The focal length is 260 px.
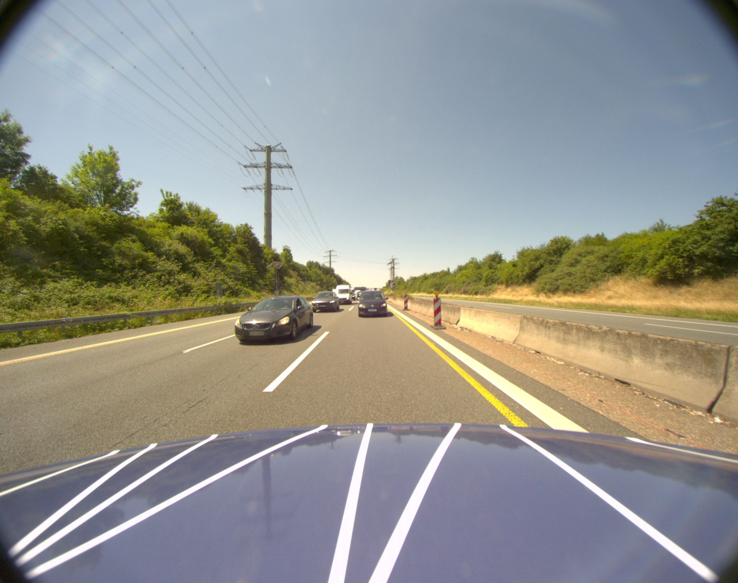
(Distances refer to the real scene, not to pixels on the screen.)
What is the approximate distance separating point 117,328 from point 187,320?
15.7ft

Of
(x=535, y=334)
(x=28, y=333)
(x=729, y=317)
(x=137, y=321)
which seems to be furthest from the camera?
(x=729, y=317)

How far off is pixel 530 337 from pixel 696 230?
29916 mm

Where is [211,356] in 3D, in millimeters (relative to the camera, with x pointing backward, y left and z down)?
(-7075, 4338, 1697)

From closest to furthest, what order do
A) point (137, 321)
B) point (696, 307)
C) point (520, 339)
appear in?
1. point (520, 339)
2. point (137, 321)
3. point (696, 307)

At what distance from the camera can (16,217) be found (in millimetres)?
14669

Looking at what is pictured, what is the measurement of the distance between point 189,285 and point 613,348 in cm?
2679

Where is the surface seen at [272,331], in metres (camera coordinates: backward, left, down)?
(-7.70, 2.91, 1.11)

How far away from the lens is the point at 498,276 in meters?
56.8

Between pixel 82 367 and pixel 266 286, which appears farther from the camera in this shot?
pixel 266 286

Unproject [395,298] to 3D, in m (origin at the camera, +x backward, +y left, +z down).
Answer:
(-30.82, -3.01, 0.49)

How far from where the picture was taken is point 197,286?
23.6 metres

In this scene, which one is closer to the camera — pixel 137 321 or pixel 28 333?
pixel 28 333

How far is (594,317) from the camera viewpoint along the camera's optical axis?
17.3m

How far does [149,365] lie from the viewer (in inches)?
250

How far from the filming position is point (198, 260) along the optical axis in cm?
2870

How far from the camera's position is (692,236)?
23.6 meters

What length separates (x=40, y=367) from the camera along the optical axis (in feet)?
21.2

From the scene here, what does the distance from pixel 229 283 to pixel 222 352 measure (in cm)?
2427

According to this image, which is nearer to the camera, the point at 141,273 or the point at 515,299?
the point at 141,273

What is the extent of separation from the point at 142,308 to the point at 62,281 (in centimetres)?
379

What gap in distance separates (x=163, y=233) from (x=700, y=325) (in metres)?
43.4

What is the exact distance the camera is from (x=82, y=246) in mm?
17029
